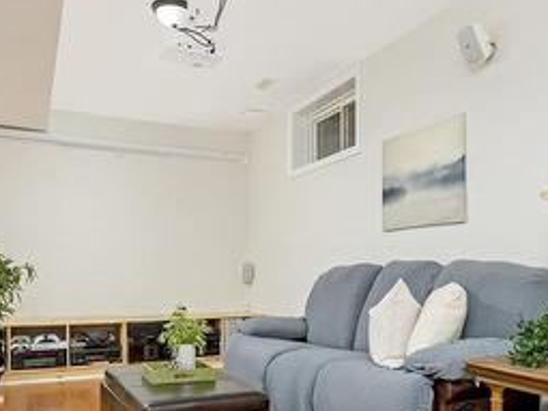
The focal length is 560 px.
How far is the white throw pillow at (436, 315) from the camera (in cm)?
251.2
